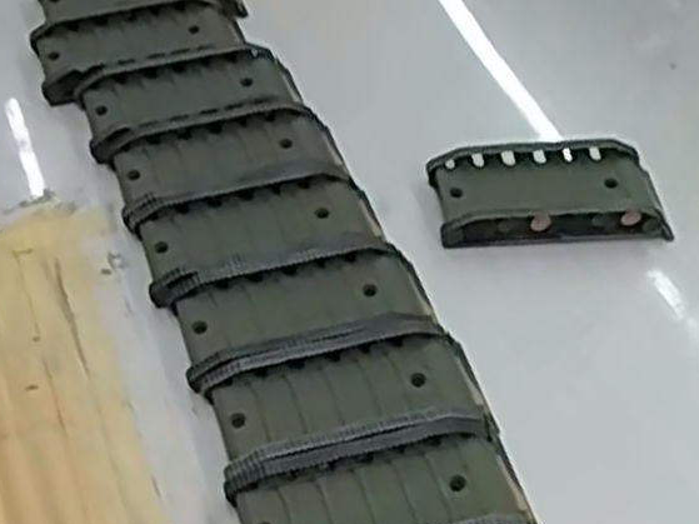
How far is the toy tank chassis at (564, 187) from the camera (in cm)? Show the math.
Edge pixels: (436, 196), (654, 190)
Actual size ~ 9.2 cm
Size in the image = sqrt((654 - 436)**2 + (196 - 190)**2) = 218 px
Focal length ~ 1000 px
Distance from the camera = focal length * actual size / size in the image = 1000 * 9.2 / 218 = 42.2 cm
